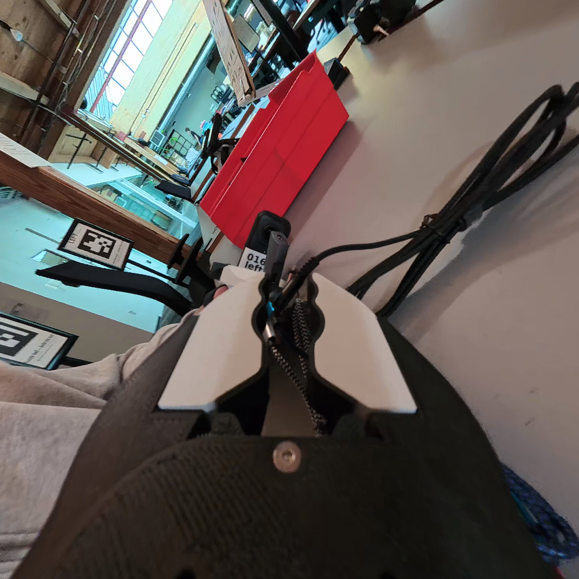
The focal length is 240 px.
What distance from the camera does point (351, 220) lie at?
279 mm

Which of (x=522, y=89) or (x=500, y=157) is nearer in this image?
(x=500, y=157)

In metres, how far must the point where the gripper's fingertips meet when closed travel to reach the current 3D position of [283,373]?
0.137

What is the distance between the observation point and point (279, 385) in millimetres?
243

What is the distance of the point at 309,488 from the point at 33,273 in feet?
16.053

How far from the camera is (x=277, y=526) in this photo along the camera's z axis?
41 millimetres

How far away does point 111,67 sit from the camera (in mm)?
4685

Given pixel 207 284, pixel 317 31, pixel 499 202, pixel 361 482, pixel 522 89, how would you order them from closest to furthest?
pixel 361 482 < pixel 499 202 < pixel 522 89 < pixel 207 284 < pixel 317 31

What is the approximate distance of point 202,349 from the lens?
0.264 ft

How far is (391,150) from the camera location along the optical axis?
28.3 centimetres

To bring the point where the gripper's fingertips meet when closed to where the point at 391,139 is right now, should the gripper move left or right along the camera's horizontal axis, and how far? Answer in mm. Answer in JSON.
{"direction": "right", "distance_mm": 123}

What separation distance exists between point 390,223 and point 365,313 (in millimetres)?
164

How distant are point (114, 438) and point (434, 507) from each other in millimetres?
68

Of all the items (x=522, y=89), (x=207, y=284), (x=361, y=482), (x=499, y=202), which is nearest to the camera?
(x=361, y=482)

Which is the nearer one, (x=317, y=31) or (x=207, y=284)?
(x=207, y=284)

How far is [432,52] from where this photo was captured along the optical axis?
0.312 metres

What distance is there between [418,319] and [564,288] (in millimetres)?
71

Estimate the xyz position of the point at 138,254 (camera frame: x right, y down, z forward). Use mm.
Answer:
(-2970, -699, 4790)

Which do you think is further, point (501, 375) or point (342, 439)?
point (501, 375)

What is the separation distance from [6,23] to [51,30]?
857 mm

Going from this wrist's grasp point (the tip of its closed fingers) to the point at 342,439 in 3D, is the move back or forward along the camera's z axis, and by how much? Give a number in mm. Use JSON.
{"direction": "back", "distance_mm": 91}

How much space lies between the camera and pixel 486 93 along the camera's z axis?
0.709 feet

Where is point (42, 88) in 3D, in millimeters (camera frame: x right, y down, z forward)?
(-3939, -3207, 3882)

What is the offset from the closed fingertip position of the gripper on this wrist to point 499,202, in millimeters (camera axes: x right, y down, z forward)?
(138, -50, 14)

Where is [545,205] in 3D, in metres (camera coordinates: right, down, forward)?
(0.152, -0.050, 0.144)

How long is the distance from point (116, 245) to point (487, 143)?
5.826 ft

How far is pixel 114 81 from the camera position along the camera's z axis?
4775mm
